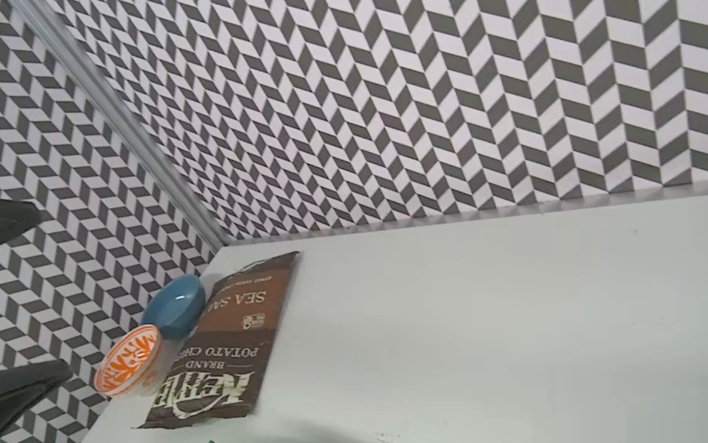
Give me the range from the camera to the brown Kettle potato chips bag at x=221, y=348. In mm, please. 625 mm
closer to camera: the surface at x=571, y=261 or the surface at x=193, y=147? the surface at x=571, y=261
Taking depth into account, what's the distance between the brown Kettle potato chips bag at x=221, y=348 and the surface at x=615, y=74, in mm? 503 mm
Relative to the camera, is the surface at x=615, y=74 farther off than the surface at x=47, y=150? no
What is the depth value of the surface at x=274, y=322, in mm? 628 mm
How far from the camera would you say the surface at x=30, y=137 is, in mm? 718 mm
